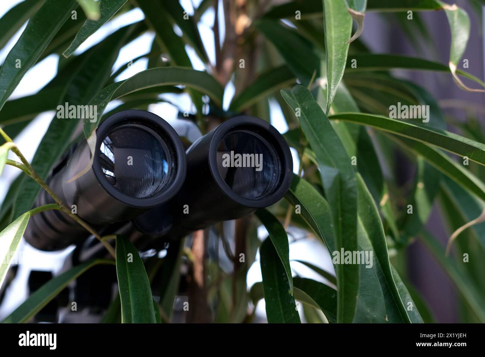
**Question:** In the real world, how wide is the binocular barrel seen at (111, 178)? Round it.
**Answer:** 6 cm

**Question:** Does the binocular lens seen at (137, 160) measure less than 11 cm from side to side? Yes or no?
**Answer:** Yes.

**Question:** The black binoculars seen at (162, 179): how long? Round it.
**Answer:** Probably 18 cm.

